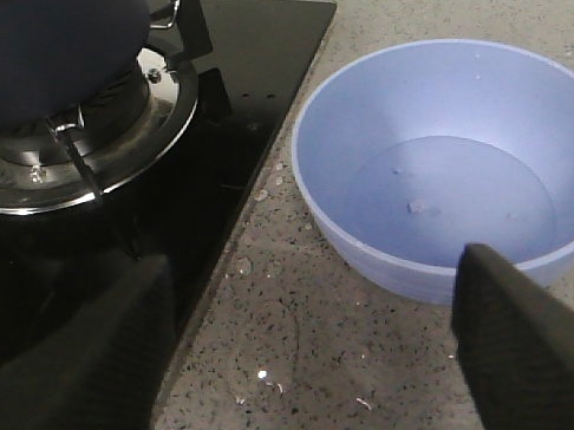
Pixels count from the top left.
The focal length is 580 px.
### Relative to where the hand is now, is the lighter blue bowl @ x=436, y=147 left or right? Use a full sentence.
To reach the lighter blue bowl @ x=436, y=147, the hand has to go right.

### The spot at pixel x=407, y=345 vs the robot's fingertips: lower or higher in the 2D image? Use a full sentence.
In the 2D image, the spot at pixel x=407, y=345 appears lower than the robot's fingertips.

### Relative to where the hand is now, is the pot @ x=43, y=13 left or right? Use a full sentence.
To reach the pot @ x=43, y=13, the hand has to go left.

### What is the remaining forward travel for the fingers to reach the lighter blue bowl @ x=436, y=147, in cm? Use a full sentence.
Measured along the approach axis, the fingertips are short of the lighter blue bowl @ x=436, y=147 by 20.7 centimetres.

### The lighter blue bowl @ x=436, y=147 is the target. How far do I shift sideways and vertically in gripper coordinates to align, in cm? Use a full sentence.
In the tool frame, pointing the fingers straight at the lighter blue bowl @ x=436, y=147 calls for a shift of 7.1 centimetres to the right and 5.2 centimetres down.

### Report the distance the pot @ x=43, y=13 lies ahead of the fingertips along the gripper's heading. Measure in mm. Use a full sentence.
Looking down the gripper's axis, the fingertips are behind the pot @ x=43, y=13 by 186 millimetres.

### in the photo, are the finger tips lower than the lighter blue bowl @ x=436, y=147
Yes.

